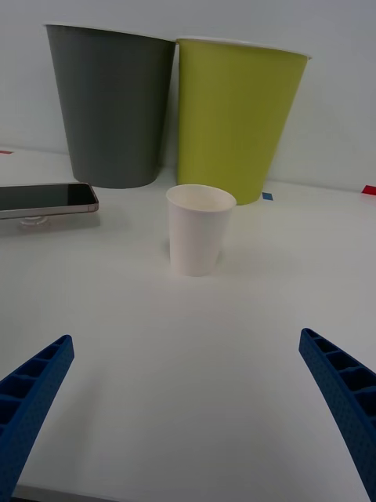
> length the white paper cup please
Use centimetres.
9.9 cm
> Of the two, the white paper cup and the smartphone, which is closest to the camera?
the white paper cup
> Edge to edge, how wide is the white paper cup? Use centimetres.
5.9 cm
